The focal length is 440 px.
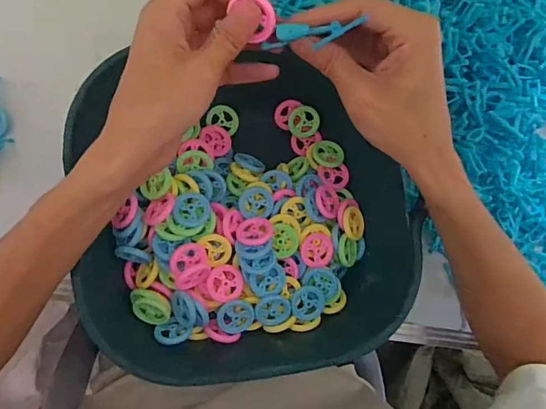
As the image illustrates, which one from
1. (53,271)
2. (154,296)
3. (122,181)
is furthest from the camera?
(154,296)

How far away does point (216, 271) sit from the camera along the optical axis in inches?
13.75

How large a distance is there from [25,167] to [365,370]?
52.7 cm

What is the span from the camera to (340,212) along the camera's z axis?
38.0cm

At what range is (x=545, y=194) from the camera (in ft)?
1.453

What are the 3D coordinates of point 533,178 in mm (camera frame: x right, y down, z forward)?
(260, -26, 438)

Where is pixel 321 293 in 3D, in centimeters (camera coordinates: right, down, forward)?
(4.1, 7.5, 36.9)

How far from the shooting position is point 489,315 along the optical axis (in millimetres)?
365

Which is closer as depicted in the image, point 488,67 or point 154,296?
point 154,296

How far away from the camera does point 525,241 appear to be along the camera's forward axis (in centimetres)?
43.7

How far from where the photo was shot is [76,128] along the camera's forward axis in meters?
0.307

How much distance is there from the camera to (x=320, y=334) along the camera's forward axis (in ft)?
1.212

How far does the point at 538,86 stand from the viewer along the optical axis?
0.424m

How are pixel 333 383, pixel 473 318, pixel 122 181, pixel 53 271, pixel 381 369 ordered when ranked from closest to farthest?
pixel 122 181 → pixel 53 271 → pixel 473 318 → pixel 333 383 → pixel 381 369

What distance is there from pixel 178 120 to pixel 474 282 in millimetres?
258

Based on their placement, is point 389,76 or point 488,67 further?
point 488,67

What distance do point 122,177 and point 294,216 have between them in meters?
0.167

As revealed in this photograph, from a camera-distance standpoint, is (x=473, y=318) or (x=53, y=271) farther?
(x=473, y=318)

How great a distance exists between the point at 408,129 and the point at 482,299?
0.177 m

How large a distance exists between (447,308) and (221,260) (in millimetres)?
242

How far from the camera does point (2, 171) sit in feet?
1.255

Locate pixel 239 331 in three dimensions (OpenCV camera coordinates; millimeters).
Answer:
(-27, 103, 355)

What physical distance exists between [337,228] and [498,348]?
6.71 inches
